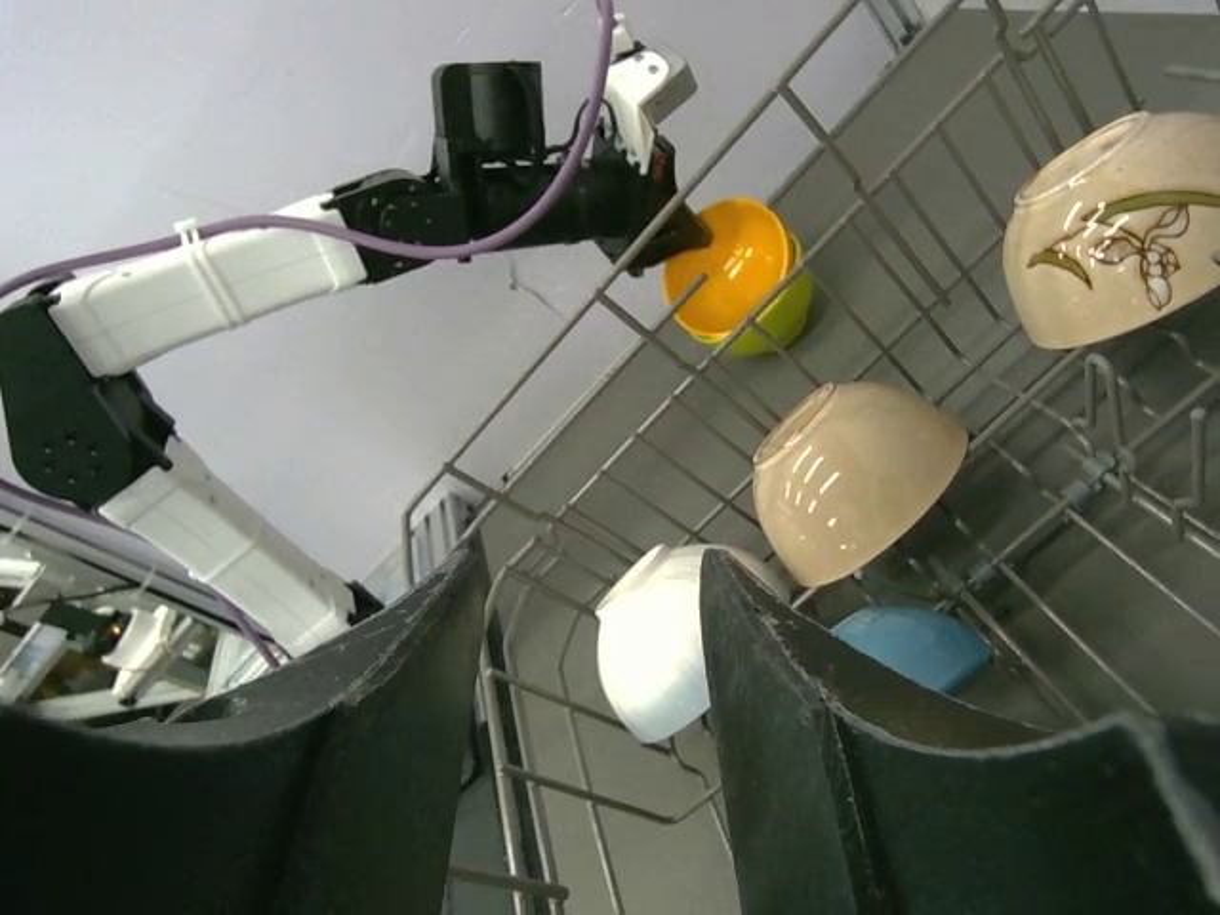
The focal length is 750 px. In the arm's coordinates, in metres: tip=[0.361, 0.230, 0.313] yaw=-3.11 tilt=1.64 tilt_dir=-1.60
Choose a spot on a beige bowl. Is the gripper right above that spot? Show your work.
Beige bowl: pixel (1112, 239)
Where the gripper would land: (1059, 892)
Offset right in the image ≈ 0.143 m
Offset up in the image ≈ 0.193 m
Image right, in the arm's axes = (cos(yaw), sin(yaw)) = (cos(-3.11), sin(-3.11)) = (-1.000, -0.032)
Image up, in the arm's axes = (-sin(yaw), cos(yaw)) = (0.032, -1.000)
Move = offset right * image right + offset up * image up = 0.143 * (-1.000, -0.032) + 0.193 * (0.032, -1.000) = (-0.137, -0.198) m
Goal = tip + move = (0.361, 0.230) + (-0.137, -0.198) = (0.224, 0.032) m
Length of the move = sqrt((-0.137)^2 + (-0.198)^2) = 0.241 m
Lined up (within 0.02 m)? 0.241 >= 0.02, so no
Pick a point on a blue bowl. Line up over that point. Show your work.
Blue bowl: pixel (935, 649)
Where the gripper would land: (1059, 892)
Offset right in the image ≈ 0.013 m (measured in the arm's xy plane; from this camera angle, the point appears left of the landing spot)
Offset up in the image ≈ 0.059 m
Image right, in the arm's axes = (cos(yaw), sin(yaw)) = (cos(-3.11), sin(-3.11)) = (-1.000, -0.032)
Image up, in the arm's axes = (-sin(yaw), cos(yaw)) = (0.032, -1.000)
Move = offset right * image right + offset up * image up = 0.013 * (-1.000, -0.032) + 0.059 * (0.032, -1.000) = (-0.011, -0.059) m
Goal = tip + move = (0.361, 0.230) + (-0.011, -0.059) = (0.350, 0.171) m
Length of the move = sqrt((-0.011)^2 + (-0.059)^2) = 0.060 m
Lined up to begin with (within 0.02 m)? 0.060 >= 0.02, so no
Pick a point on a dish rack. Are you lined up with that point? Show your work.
Dish rack: pixel (1070, 542)
Where the gripper would land: (1059, 892)
Offset right in the image ≈ 0.068 m
Offset up in the image ≈ 0.146 m
Image right, in the arm's axes = (cos(yaw), sin(yaw)) = (cos(-3.11), sin(-3.11)) = (-1.000, -0.032)
Image up, in the arm's axes = (-sin(yaw), cos(yaw)) = (0.032, -1.000)
Move = offset right * image right + offset up * image up = 0.068 * (-1.000, -0.032) + 0.146 * (0.032, -1.000) = (-0.063, -0.148) m
Goal = tip + move = (0.361, 0.230) + (-0.063, -0.148) = (0.298, 0.082) m
Length of the move = sqrt((-0.063)^2 + (-0.148)^2) = 0.161 m
Lined up (within 0.02 m)? 0.161 >= 0.02, so no
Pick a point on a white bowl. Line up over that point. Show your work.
White bowl: pixel (650, 633)
Where the gripper would land: (1059, 892)
Offset right in the image ≈ -0.116 m
Offset up in the image ≈ 0.117 m
Image right, in the arm's axes = (cos(yaw), sin(yaw)) = (cos(-3.11), sin(-3.11)) = (-1.000, -0.032)
Image up, in the arm's axes = (-sin(yaw), cos(yaw)) = (0.032, -1.000)
Move = offset right * image right + offset up * image up = -0.116 * (-1.000, -0.032) + 0.117 * (0.032, -1.000) = (0.120, -0.113) m
Goal = tip + move = (0.361, 0.230) + (0.120, -0.113) = (0.481, 0.117) m
Length of the move = sqrt(0.120^2 + (-0.113)^2) = 0.165 m
Lined up to begin with (within 0.02 m)? 0.165 >= 0.02, so no
